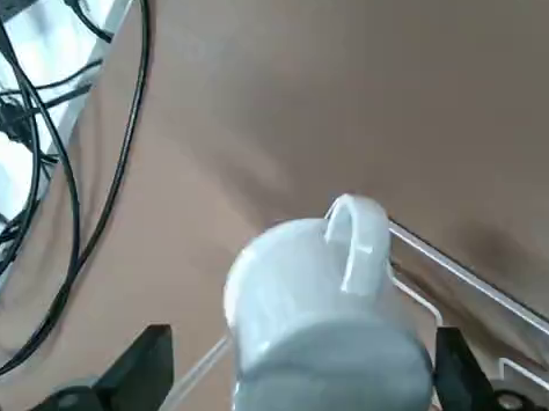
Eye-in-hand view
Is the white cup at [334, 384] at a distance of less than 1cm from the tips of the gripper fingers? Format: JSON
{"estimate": false}
